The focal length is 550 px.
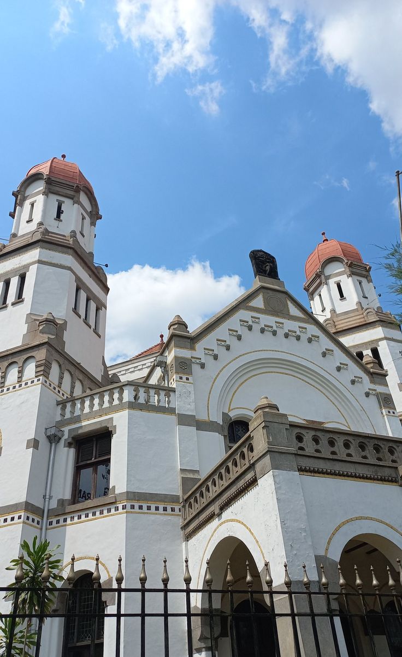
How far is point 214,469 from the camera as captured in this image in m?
14.8

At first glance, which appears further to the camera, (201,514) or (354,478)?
(201,514)

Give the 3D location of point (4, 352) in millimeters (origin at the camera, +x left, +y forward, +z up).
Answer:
(7216, 20234, -883)

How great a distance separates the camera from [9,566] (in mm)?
15383

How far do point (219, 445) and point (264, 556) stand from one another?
7.27 metres

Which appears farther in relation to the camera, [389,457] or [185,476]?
[185,476]

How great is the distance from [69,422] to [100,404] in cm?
121

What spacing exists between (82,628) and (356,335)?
2251cm

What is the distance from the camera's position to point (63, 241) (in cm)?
2459

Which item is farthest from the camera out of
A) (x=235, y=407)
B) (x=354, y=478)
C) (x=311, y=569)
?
(x=235, y=407)

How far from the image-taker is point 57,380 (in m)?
19.9

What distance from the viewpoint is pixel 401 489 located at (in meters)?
13.1

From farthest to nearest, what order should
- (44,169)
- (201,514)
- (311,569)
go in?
(44,169) > (201,514) > (311,569)

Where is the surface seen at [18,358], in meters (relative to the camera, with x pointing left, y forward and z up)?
(6.58, 19.89, -1.09)

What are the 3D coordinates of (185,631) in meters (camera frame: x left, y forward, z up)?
(0.41, 15.04, -8.27)

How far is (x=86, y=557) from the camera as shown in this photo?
15945mm

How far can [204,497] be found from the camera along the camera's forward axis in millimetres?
15305

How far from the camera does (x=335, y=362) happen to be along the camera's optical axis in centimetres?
2288

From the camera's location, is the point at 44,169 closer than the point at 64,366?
No

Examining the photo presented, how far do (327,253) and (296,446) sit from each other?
26881mm

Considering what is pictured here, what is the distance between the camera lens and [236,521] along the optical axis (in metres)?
12.9

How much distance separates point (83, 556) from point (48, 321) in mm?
8636

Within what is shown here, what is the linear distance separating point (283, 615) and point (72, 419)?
12.6 meters
